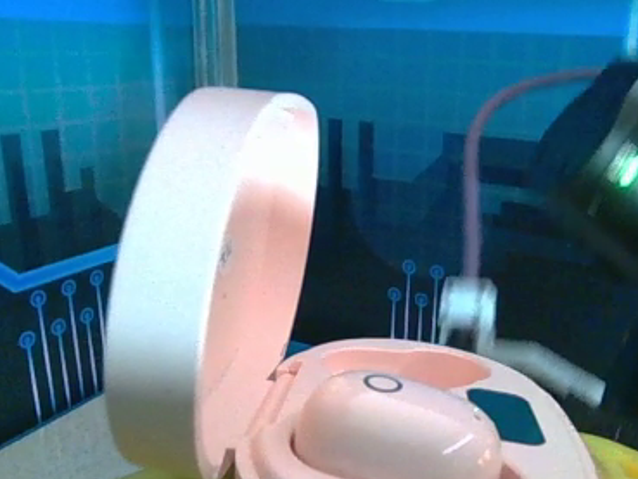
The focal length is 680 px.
If I'm looking through this camera, how far away is the spot at (355,94)? Round it.
Approximately 0.79m.

Please tell me the depth of the spot at (156,71) as seen from the camera. Round it.
0.82m.

What's the camera depth reading for the spot at (595,275)? Round it.
The spot at (595,275) sits about 0.69m away.

Distance of the spot at (357,146) from the lens? Round it.
The depth is 0.81m.

Can you tell how far the spot at (106,204) is from the camera? Round it.
It's 0.79m away.

Distance of the spot at (343,9) relative to the spot at (357,146)? Round it.
Roughly 0.16m.

